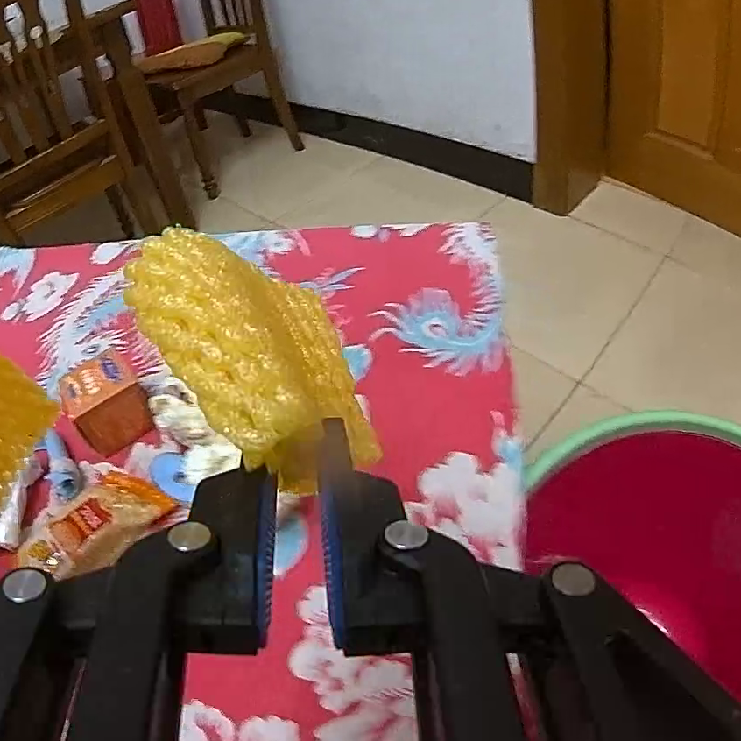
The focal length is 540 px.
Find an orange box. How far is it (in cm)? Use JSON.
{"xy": [102, 395], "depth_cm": 31.2}
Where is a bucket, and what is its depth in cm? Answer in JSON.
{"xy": [691, 514], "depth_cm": 29.1}
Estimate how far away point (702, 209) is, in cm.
114.1
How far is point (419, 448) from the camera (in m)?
0.289
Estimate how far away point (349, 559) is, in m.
0.077
